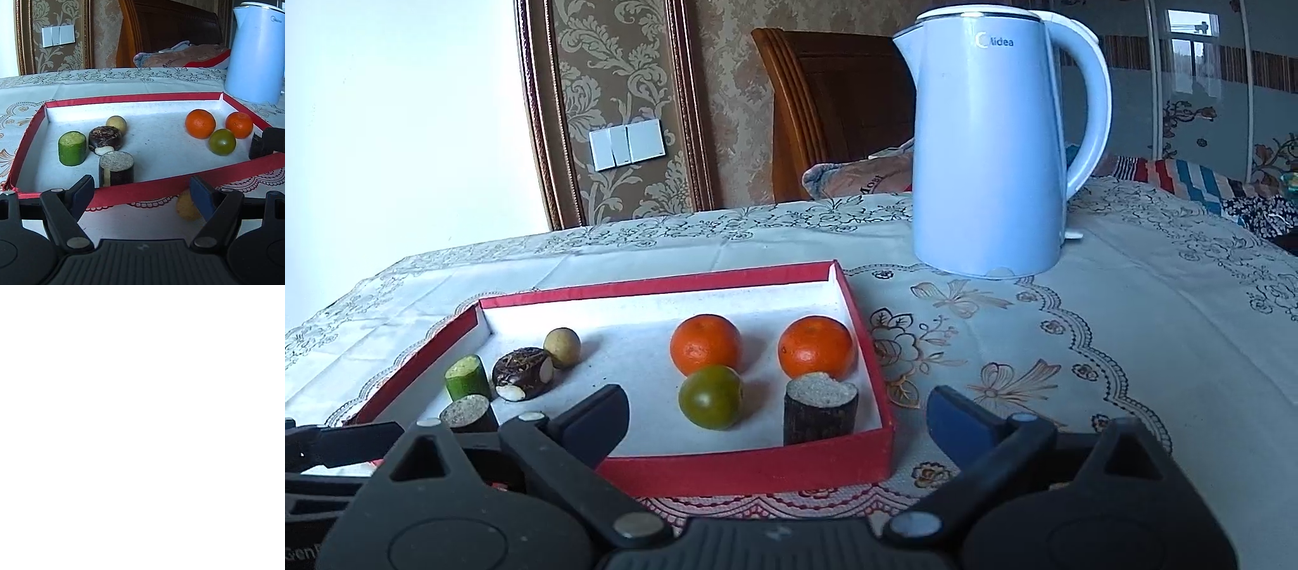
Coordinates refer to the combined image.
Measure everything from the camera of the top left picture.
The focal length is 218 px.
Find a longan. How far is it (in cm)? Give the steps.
Location: (116, 124)
Edges: (108, 118), (127, 128)
Size in the image = sqrt((127 - 108)^2 + (128 - 118)^2) = 21 px
Real size: about 2.8 cm
Depth = focal length * real size / size in the image = 218 * 2.8 / 21 = 29.1 cm
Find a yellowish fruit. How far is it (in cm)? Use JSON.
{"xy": [185, 208], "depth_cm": 17.0}
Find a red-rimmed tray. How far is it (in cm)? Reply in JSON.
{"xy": [174, 187], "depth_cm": 19.3}
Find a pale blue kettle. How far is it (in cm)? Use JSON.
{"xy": [258, 56], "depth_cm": 41.3}
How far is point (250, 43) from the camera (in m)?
0.414
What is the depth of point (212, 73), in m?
0.640
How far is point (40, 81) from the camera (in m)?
0.530
